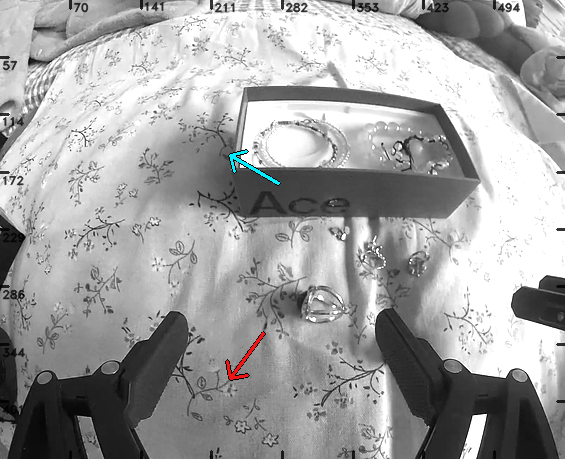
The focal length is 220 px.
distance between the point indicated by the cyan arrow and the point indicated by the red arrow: 18 cm
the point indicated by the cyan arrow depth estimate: 22 cm
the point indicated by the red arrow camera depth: 14 cm
